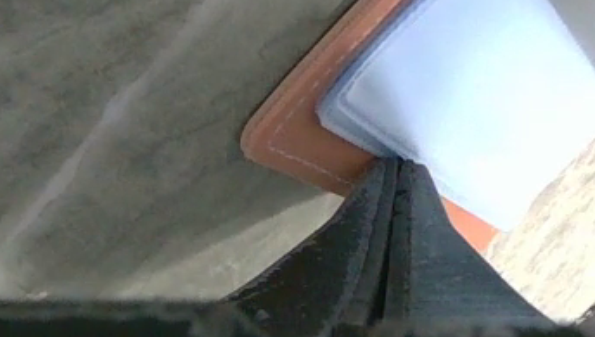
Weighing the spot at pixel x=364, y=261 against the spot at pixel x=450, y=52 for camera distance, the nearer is the spot at pixel x=364, y=261.
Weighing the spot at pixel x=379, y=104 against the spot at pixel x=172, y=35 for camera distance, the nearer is the spot at pixel x=172, y=35.
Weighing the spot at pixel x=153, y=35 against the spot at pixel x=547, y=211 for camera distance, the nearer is the spot at pixel x=153, y=35.
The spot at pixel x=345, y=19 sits 117 mm from the camera.
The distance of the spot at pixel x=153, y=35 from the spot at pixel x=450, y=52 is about 59 mm.
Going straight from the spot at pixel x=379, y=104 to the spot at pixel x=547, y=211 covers 129 mm.
